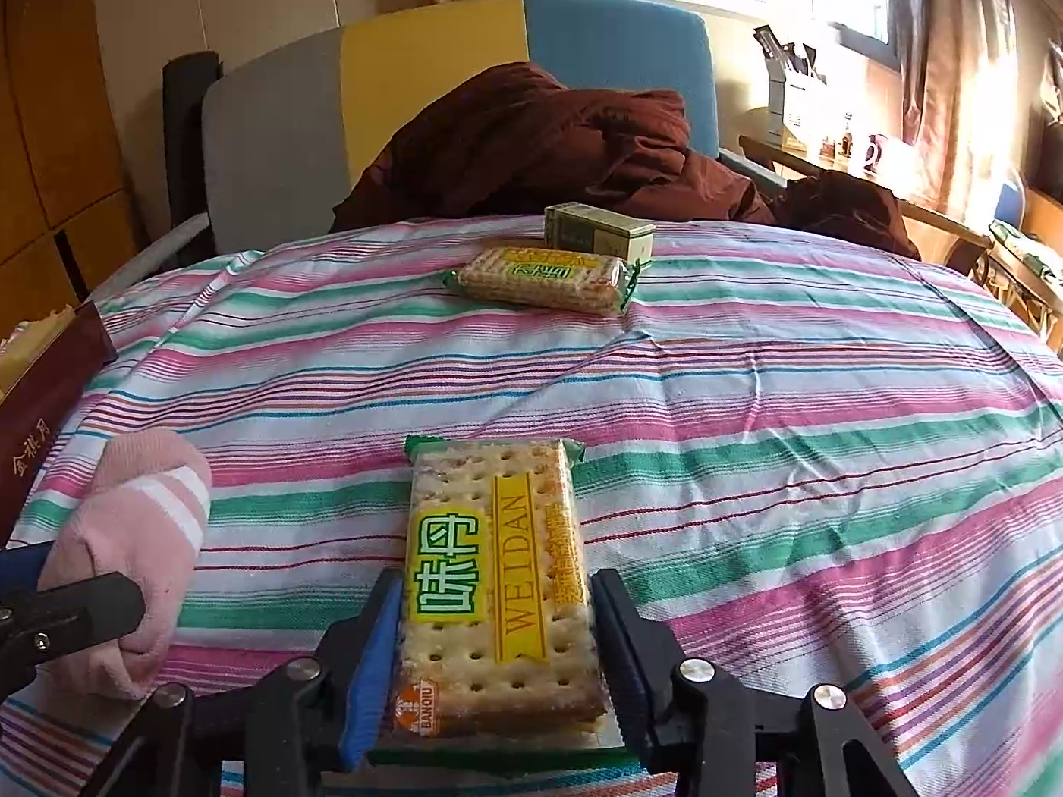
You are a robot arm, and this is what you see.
> What does the biscuit packet @ (497,644) measure across (meters)? No need to be exact.
0.04 m
> How much is the distance from the box @ (577,227) to the brown garment @ (514,141) (meters)? No need to be exact.
0.10 m
> quick check: the striped cloth or the brown garment @ (514,141) closer to cam?
the striped cloth
> What depth would a depth sensor at the camera report for the box @ (577,227) (meters)? No need to be exact.
0.28 m
